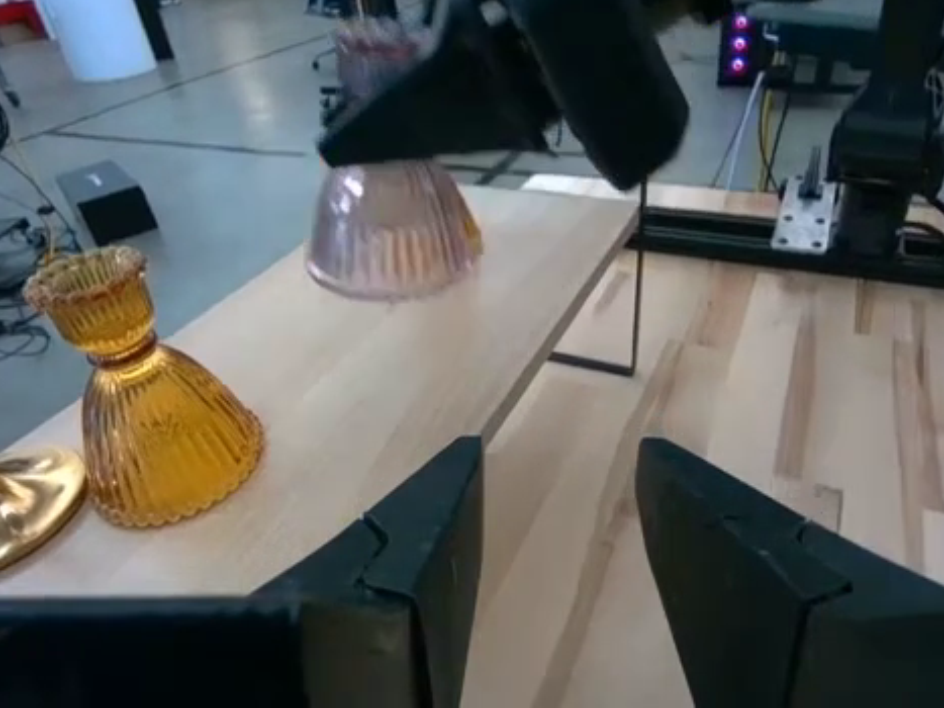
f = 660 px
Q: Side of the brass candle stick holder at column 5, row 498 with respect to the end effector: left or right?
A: Left
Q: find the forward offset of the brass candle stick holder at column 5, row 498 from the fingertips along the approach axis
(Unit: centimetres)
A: 11.4 centimetres
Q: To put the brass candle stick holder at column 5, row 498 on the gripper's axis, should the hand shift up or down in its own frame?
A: Down
